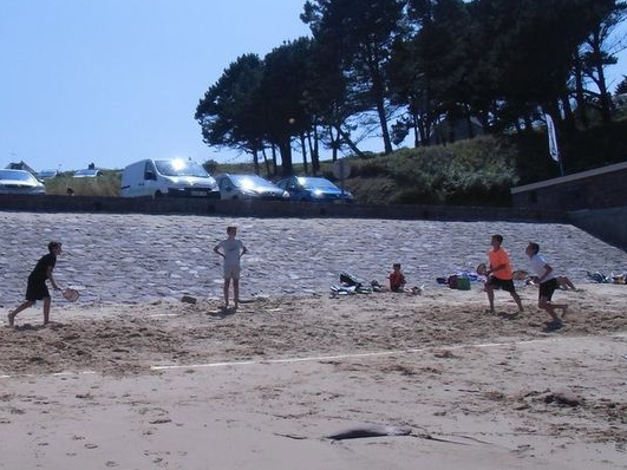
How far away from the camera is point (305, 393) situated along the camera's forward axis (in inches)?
333

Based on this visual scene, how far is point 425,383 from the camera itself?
9.05 metres

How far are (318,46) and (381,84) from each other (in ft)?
16.4

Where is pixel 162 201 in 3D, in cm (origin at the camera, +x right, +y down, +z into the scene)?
(-431, -96, 2378)

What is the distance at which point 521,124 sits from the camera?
54351 millimetres

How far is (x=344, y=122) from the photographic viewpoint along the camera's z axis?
6058cm

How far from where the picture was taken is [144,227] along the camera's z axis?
22.1m

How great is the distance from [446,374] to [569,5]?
3967 cm

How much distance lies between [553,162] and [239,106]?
28642 millimetres

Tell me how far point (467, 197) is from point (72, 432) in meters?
37.8

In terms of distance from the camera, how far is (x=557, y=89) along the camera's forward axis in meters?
46.5

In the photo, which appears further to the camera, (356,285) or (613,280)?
(613,280)

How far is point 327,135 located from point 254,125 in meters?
5.84

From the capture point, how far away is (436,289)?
65.9 ft

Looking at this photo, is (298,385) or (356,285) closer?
(298,385)

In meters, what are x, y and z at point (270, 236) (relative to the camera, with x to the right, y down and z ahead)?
(-1.19, 0.06, 23.31)

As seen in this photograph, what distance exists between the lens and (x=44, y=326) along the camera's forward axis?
13.0m

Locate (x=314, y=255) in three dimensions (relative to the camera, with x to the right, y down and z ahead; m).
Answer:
(0.02, 0.55, 22.23)

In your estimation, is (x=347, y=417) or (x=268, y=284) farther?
(x=268, y=284)

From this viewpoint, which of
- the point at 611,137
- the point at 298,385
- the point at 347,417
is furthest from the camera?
the point at 611,137

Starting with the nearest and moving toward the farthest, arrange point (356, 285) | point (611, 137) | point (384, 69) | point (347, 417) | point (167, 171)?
point (347, 417) < point (356, 285) < point (167, 171) < point (611, 137) < point (384, 69)

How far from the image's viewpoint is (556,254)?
26.1m

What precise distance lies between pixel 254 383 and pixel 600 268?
1875cm
